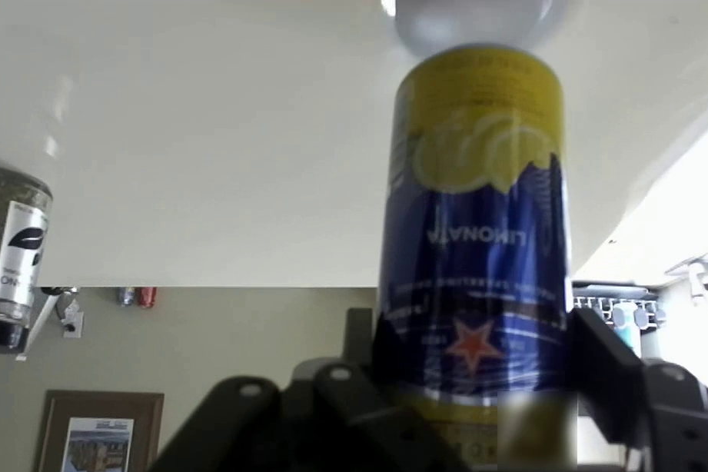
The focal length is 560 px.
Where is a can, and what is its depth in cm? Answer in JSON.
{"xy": [470, 356], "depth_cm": 12.8}
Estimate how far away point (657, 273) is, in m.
1.411
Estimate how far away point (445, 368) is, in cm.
12.8
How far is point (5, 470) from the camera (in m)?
2.105
